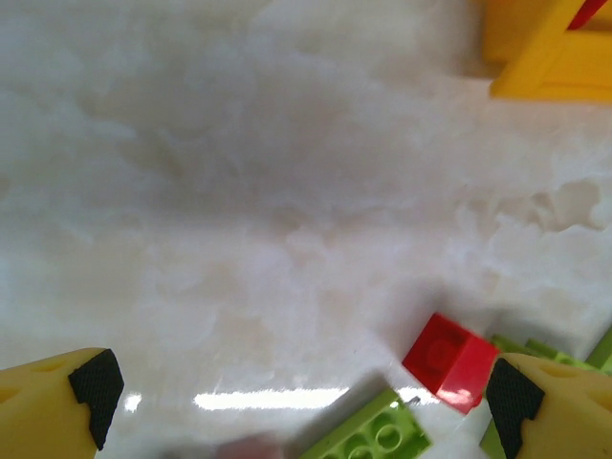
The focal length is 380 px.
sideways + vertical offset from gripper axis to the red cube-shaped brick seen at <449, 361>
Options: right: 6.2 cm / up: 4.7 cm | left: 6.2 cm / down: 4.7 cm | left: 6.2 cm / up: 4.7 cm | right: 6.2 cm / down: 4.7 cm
right: 6.2 cm / down: 4.7 cm
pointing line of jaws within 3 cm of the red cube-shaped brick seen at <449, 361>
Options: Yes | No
No
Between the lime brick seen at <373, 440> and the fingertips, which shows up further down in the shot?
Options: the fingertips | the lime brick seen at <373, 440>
the lime brick seen at <373, 440>
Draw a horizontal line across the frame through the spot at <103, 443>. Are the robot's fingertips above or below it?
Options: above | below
above
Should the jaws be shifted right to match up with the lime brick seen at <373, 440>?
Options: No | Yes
Yes
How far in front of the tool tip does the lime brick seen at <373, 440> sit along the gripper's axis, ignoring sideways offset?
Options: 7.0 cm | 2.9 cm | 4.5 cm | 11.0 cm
4.5 cm
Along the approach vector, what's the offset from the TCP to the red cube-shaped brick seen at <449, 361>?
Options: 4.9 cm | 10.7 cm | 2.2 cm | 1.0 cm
4.9 cm
